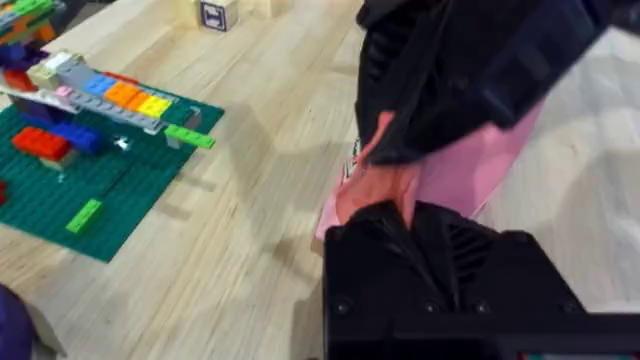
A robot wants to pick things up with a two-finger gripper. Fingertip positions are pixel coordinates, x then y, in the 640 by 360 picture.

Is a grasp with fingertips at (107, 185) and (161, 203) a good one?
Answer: No

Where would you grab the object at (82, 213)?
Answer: [[71, 215], [108, 231]]

